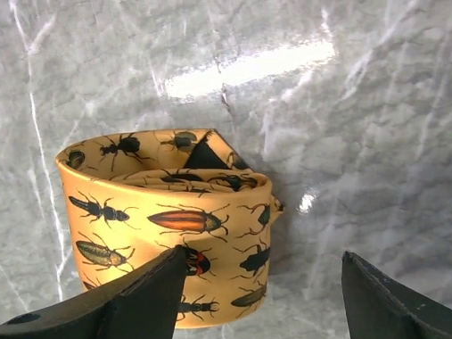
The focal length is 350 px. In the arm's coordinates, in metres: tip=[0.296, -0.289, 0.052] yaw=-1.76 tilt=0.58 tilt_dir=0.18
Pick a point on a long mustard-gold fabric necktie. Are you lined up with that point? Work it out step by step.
Long mustard-gold fabric necktie: pixel (146, 192)
Where the gripper would land: (269, 247)
Gap right in the image ~ -0.041 m
Gap up in the image ~ 0.030 m
Image right, in the arm's axes = (cos(yaw), sin(yaw)) = (cos(-1.76), sin(-1.76)) = (-0.188, -0.982)
Image up, in the arm's axes = (-sin(yaw), cos(yaw)) = (0.982, -0.188)
Move = gap right * image right + gap up * image up = -0.041 * (-0.188, -0.982) + 0.030 * (0.982, -0.188) = (0.037, 0.035) m
Goal = tip + move = (0.296, -0.289) + (0.037, 0.035) = (0.333, -0.254) m
Length of the move = sqrt(0.037**2 + 0.035**2) = 0.051 m
Lined up (within 0.02 m)? 0.051 >= 0.02, so no
